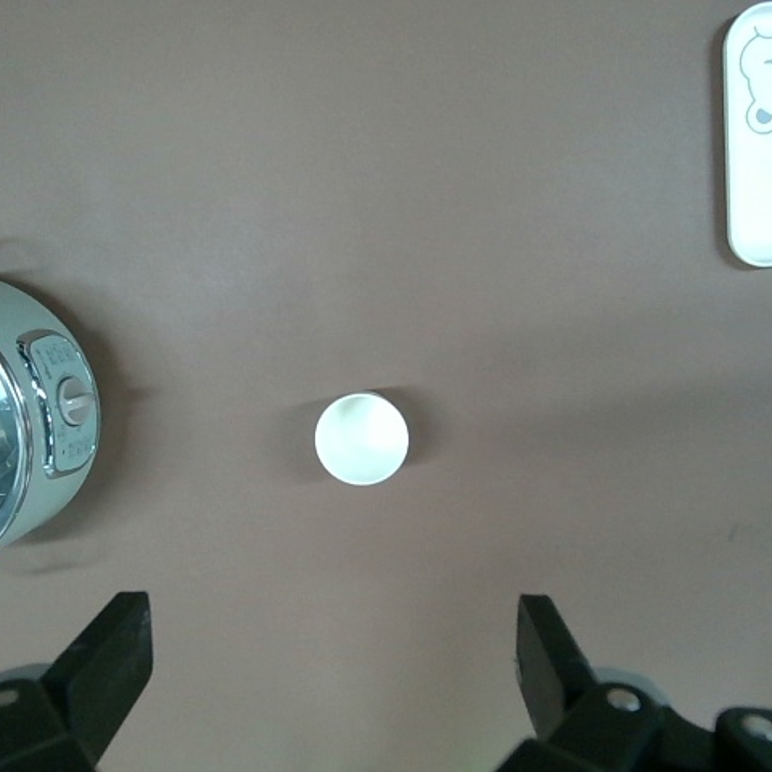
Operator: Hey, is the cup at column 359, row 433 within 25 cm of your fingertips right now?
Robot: no
